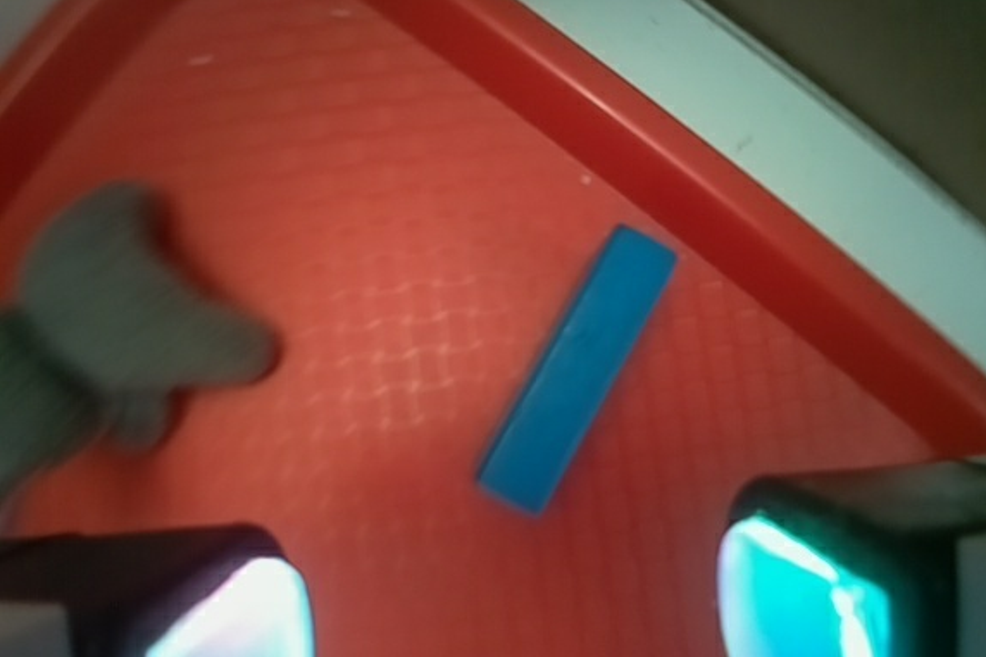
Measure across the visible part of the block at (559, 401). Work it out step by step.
Physical span ≈ 7.4 cm
Edges: (505, 500), (649, 237)
Span in pixels = √((649 − 505)² + (500 − 237)²) = 300 px
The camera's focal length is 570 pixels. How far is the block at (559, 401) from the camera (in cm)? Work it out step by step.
Depth = focal length × physical span / span in pixels = 570 × 7.4 / 300 = 14.1 cm
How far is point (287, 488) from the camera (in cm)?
13.8
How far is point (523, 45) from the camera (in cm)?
13.2
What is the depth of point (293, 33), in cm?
14.3
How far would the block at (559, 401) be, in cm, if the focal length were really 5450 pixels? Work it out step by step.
Depth = focal length × physical span / span in pixels = 5450 × 7.4 / 300 = 134.4 cm
